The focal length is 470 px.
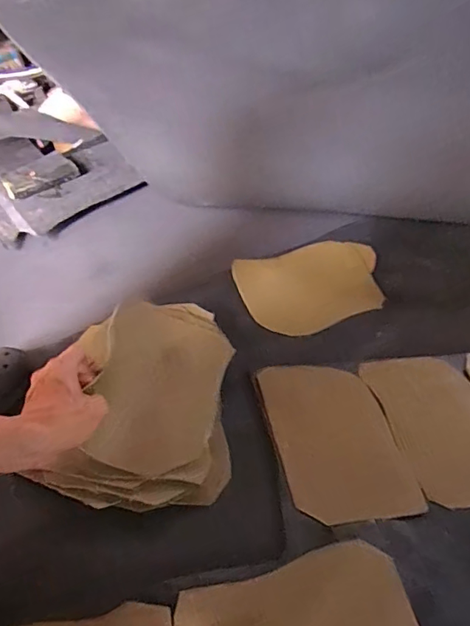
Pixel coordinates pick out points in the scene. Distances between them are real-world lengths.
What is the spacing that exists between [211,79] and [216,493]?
28.86 inches

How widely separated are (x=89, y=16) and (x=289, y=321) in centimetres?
69.3

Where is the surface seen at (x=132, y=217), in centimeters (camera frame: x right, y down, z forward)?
(-18.7, -17.3, 89.0)

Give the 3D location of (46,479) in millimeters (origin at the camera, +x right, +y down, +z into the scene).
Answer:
(-207, 184, 511)

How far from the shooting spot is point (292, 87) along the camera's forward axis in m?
0.90

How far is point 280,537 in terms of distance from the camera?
50.5 centimetres

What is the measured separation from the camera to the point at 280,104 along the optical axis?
904 millimetres

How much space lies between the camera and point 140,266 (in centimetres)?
83.7

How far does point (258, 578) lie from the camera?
0.46 meters

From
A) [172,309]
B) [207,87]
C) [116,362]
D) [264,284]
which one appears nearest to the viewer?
[116,362]

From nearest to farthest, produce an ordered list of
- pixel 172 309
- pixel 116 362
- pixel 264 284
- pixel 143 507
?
1. pixel 143 507
2. pixel 116 362
3. pixel 172 309
4. pixel 264 284

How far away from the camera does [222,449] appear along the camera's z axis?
568mm

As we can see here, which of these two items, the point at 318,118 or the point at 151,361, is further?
the point at 318,118

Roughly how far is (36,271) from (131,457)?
41.5cm

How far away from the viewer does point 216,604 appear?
444 mm

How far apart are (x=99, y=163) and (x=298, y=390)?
0.58 m

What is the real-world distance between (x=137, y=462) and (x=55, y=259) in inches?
17.29

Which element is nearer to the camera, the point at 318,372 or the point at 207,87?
the point at 318,372

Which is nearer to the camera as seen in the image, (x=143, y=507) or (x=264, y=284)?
(x=143, y=507)

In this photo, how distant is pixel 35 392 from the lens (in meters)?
0.45

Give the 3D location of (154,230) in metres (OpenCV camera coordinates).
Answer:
(-0.147, -0.149, 0.881)

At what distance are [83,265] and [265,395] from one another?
0.40 meters

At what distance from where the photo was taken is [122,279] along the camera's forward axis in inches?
32.08
